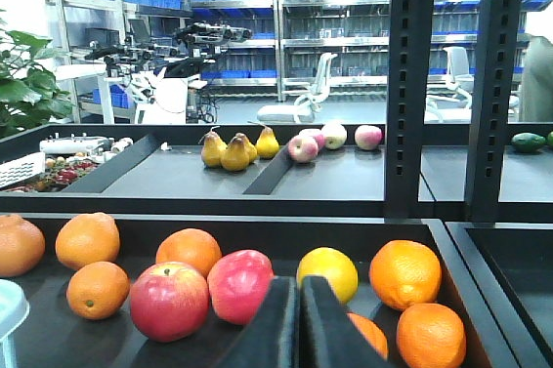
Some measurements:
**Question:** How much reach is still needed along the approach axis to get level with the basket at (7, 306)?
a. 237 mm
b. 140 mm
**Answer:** a

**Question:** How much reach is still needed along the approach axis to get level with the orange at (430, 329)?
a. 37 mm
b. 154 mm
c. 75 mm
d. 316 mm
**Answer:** d

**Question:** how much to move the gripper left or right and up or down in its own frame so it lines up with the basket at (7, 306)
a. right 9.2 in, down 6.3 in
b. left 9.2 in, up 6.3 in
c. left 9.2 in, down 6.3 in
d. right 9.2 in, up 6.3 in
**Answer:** c

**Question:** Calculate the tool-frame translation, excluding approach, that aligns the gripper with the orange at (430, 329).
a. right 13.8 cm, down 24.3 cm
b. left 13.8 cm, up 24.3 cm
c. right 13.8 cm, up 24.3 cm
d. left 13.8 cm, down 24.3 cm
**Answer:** a

